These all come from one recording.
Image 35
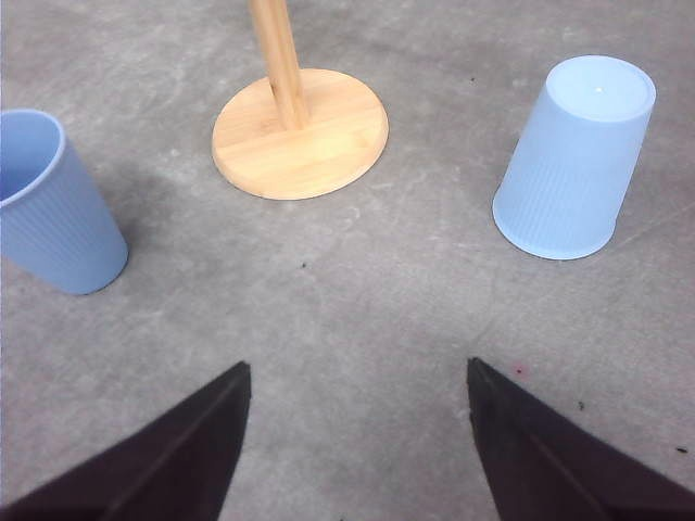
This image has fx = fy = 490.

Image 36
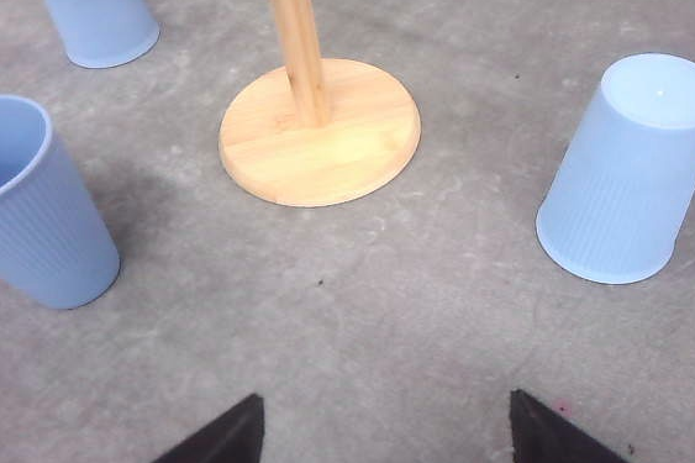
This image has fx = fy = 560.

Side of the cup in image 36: right.
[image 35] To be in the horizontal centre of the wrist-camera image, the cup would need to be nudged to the left.
